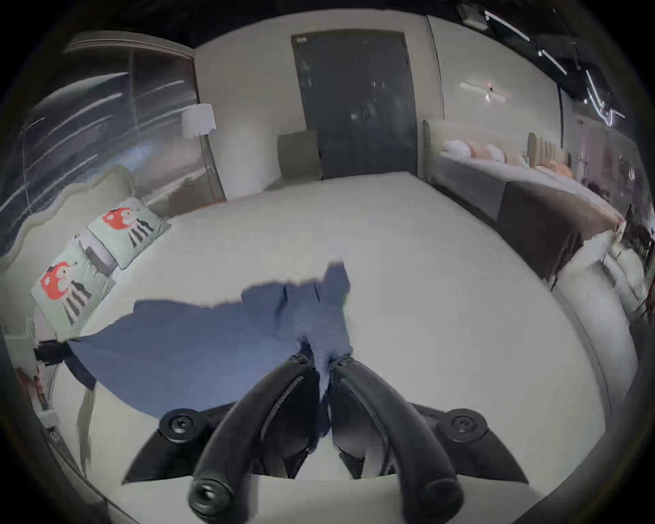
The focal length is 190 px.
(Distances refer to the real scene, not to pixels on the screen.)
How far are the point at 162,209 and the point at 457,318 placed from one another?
7.222 ft

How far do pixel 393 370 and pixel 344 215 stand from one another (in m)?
0.478

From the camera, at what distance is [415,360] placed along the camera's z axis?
21.2cm

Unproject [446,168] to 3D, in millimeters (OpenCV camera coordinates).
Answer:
(1371, -1091, 1788)

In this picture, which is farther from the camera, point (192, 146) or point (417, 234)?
point (192, 146)

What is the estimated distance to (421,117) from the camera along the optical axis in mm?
1897

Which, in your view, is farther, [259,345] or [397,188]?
[397,188]

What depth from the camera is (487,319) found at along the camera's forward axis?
0.752 feet

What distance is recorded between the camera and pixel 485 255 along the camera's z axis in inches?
13.64

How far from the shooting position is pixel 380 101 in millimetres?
1817

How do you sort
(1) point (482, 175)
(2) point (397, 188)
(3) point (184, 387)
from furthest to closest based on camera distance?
(1) point (482, 175) > (2) point (397, 188) > (3) point (184, 387)

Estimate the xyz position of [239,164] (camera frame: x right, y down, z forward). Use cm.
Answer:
(-117.5, -131.0, 219.4)

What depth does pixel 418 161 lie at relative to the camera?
229.6 cm

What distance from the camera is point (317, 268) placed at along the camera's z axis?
15.50 inches

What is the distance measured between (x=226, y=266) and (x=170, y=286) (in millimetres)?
190

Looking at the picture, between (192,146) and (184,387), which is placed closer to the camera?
(184,387)

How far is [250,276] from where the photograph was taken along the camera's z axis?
40.3 centimetres

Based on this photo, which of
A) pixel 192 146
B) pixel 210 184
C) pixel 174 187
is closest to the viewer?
pixel 174 187

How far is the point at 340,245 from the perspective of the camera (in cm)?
45.2

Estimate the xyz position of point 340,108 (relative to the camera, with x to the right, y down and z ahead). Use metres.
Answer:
(0.160, -1.904, 1.895)

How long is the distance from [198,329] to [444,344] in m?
0.368

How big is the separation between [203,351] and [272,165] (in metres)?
2.538

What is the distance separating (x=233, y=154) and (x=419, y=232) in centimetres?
259.9
